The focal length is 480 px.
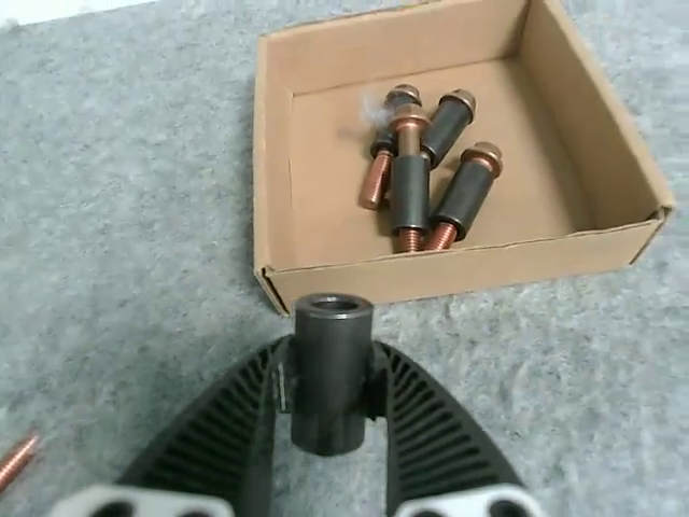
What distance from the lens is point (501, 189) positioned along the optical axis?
0.795 feet

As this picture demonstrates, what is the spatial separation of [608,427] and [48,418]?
0.726 ft

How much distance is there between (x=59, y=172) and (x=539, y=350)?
0.280 metres

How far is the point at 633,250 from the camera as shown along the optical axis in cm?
19.7

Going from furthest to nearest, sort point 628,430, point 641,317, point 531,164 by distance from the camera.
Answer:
1. point 531,164
2. point 641,317
3. point 628,430

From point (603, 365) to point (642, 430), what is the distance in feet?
0.084

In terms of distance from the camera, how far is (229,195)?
0.261m

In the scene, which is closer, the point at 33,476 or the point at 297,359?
the point at 297,359

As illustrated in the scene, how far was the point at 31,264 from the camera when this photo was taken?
251mm

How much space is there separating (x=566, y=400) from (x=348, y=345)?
109 mm

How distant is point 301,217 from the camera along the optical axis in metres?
0.245

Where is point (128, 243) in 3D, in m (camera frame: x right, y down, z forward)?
(-0.118, -0.008, 0.251)

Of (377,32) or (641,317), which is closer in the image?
(641,317)

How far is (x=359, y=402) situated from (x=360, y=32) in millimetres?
219

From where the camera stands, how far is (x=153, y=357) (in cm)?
21.3

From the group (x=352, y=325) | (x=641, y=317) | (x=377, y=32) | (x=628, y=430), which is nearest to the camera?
(x=352, y=325)

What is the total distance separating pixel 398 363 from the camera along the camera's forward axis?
119 mm

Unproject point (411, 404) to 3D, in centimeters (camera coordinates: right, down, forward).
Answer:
(1.1, 3.0, 10.2)

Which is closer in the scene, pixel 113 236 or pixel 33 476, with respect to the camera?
pixel 33 476

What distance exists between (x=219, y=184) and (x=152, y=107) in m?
0.091

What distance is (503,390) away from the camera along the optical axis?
187 mm

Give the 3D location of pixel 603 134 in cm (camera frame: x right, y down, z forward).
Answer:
(10.9, -5.6, 21.7)

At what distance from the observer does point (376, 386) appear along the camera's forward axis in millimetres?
119
